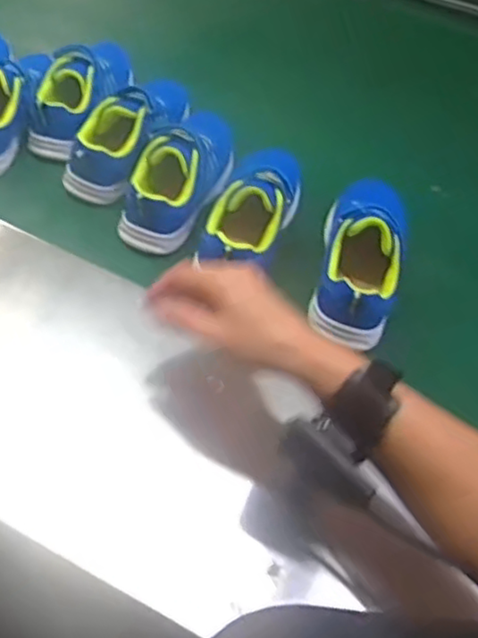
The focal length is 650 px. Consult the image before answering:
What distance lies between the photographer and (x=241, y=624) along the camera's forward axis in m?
0.322

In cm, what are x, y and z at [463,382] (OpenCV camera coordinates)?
(40.9, 10.3, 130.6)

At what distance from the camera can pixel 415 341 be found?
141.4 cm

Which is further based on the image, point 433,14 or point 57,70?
point 433,14

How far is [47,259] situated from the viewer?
65.4 cm

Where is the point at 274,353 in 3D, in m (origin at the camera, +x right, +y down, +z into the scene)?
(0.024, 0.020, 0.480)

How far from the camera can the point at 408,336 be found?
141.3 centimetres

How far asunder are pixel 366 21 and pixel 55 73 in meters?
0.676

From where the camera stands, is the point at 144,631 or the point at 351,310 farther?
the point at 351,310

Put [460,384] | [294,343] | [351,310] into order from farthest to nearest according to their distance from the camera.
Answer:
1. [460,384]
2. [351,310]
3. [294,343]

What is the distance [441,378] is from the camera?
1.344m

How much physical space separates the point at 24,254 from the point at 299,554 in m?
0.369

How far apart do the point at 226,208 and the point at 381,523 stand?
0.312 metres

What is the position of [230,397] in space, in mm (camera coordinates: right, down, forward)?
(-10, 63, 595)

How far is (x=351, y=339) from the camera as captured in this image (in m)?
0.659

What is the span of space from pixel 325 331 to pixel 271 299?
0.183 meters

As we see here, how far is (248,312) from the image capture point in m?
0.483

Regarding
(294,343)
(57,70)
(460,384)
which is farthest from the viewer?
(460,384)

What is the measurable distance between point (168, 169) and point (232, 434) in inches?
12.78

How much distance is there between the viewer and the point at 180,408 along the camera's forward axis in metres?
0.589

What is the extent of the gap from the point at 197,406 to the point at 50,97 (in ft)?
1.330

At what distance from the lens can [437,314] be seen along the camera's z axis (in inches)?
51.69

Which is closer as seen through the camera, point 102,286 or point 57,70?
point 102,286
